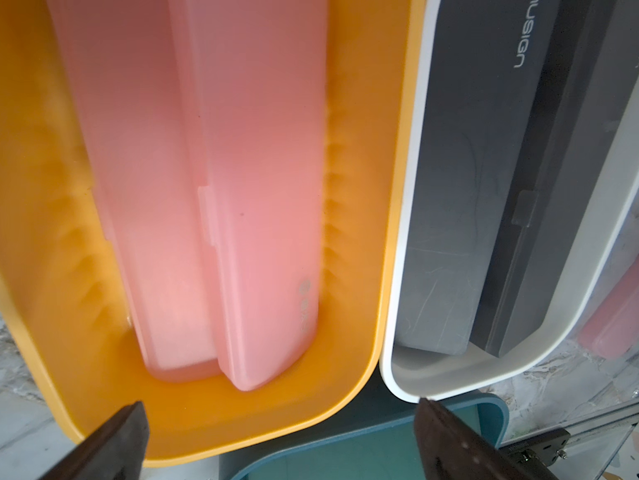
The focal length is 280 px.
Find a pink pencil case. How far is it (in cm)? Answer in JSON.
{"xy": [198, 78], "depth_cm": 11.4}
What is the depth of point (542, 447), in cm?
40.5
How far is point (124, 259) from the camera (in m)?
0.144
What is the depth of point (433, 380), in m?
0.202
